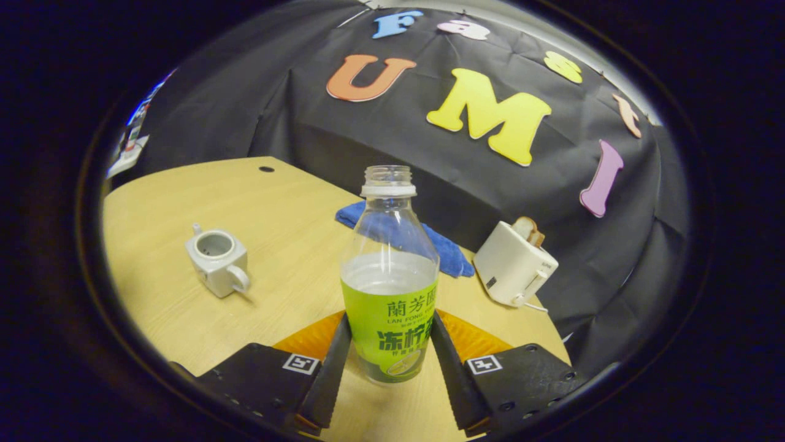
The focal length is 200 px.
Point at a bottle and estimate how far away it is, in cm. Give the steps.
Position in the image: (390, 256)
Endpoints: (341, 274), (438, 274)
Size in the image = 438 - 341 = 97 px
True size ≈ 5.5 cm
Distance from the camera = focal length · true size / size in the image = 200 · 5.5 / 97 = 11.3 cm
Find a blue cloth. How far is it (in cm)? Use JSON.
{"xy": [456, 266], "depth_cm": 44.2}
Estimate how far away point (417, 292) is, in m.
0.106
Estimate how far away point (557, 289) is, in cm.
59.1
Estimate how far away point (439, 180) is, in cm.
65.2
